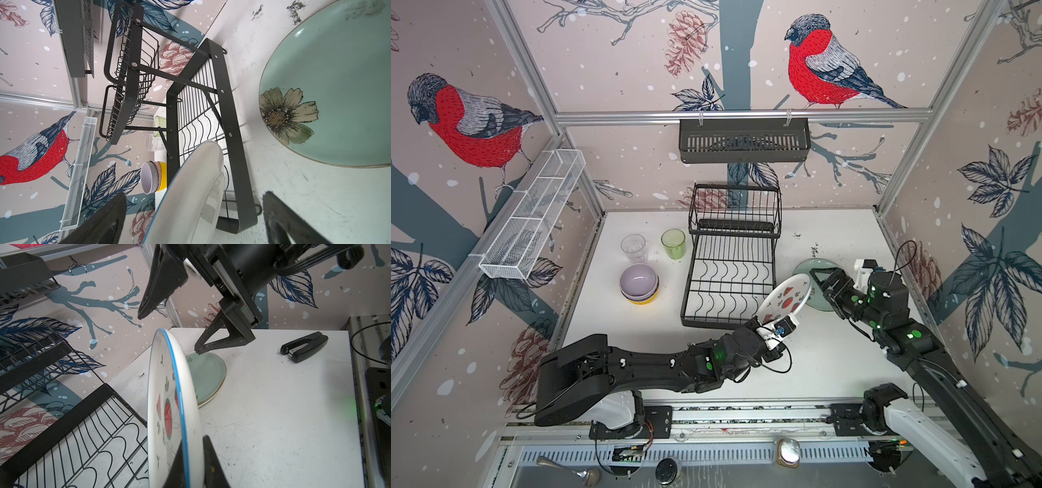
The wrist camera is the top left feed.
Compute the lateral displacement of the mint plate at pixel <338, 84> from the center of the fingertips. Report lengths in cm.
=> 19.8 cm right.
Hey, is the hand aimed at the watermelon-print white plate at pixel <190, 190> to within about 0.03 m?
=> Yes.
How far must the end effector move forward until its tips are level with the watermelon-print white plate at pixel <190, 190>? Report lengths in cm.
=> Around 1.6 cm.
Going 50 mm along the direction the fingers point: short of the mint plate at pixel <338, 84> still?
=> Yes.
